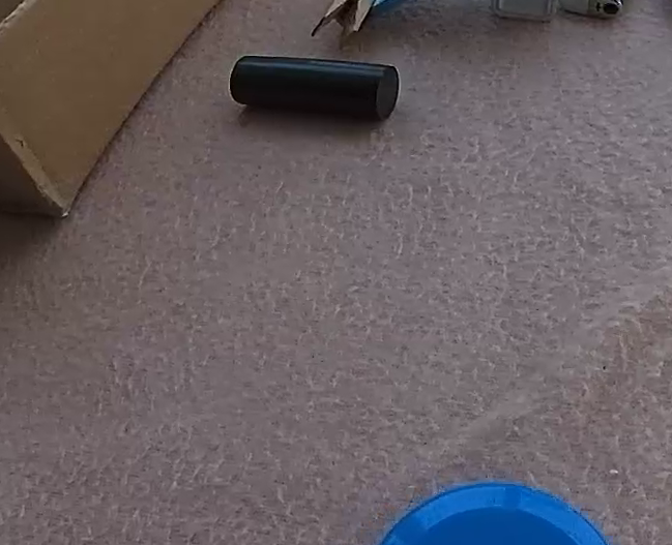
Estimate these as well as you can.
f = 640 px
Tell me the depth offset from the point at [666, 517] to the point at [89, 353]. -> 58 mm farther.
How far away does the point at [93, 377] sit from the point where this was shot? -> Approximately 164 mm.
How far is the point at [38, 138] from me, looking through this camera? -> The point at [38, 138] sits about 178 mm away.
Quick one: the point at [76, 100] or the point at [211, 455], which is farther out from the camera? -> The point at [76, 100] is the more distant one.
How far does the camera sit from the point at [208, 133]? -> 208 mm or so.
